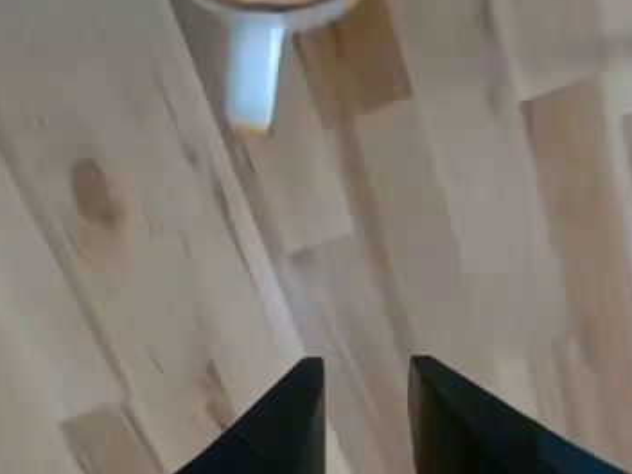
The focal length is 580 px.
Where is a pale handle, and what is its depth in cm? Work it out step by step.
Pixel: (257, 35)
Endpoints: (228, 69), (277, 77)
Apparent span = √((277 − 228)² + (77 − 69)²) = 50 px
Physical span ≈ 1.5 cm
Depth = focal length × physical span / apparent span = 580 × 1.5 / 50 = 17.4 cm
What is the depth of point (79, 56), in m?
0.251
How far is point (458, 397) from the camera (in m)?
0.085
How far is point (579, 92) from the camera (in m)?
0.263
